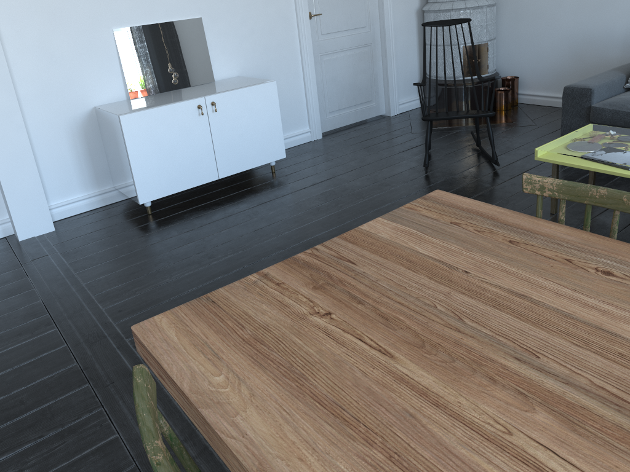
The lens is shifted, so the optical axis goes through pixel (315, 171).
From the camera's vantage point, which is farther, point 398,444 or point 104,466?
point 104,466

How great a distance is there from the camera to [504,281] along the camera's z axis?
47.5 inches

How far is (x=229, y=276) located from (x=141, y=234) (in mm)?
930

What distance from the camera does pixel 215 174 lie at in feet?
12.9

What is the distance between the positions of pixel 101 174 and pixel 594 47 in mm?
4342

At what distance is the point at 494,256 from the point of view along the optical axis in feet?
4.30

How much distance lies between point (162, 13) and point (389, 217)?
309 centimetres

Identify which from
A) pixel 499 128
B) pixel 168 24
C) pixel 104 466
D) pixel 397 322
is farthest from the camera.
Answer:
pixel 499 128

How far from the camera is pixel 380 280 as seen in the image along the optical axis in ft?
4.16

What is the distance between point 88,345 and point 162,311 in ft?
1.14

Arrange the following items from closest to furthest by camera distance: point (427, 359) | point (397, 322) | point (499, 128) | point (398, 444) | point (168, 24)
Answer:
point (398, 444) → point (427, 359) → point (397, 322) → point (168, 24) → point (499, 128)

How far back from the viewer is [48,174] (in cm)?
377

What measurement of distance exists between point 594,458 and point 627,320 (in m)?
0.36

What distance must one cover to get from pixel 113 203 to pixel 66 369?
78.4 inches

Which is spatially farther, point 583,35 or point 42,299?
point 583,35

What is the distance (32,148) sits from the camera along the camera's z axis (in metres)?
3.67

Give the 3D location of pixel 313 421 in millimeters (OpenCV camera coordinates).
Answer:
(-2, 404, 873)

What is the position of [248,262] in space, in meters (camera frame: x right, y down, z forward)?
(-0.36, 0.50, 2.94)

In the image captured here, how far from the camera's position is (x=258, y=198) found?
12.6 feet

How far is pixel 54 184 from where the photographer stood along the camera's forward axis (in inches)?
150

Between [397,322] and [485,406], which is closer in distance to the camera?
[485,406]

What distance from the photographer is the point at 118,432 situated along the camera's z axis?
1.87 m

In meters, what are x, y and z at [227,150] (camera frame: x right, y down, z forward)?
(-0.64, -0.15, 3.96)
